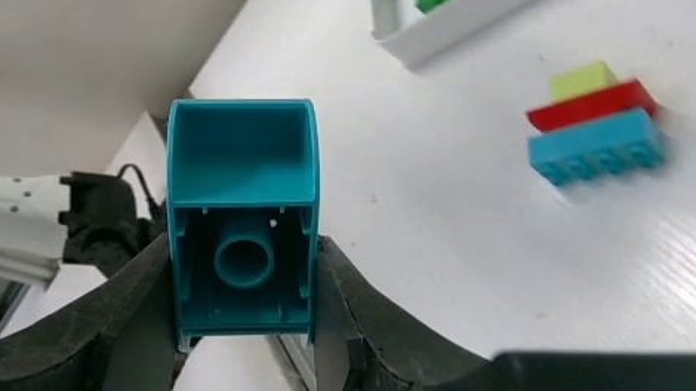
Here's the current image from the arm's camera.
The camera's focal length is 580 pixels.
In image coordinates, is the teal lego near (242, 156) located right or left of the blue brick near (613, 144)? left
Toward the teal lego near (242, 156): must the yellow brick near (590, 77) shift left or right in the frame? left
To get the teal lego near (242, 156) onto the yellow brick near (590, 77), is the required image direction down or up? up
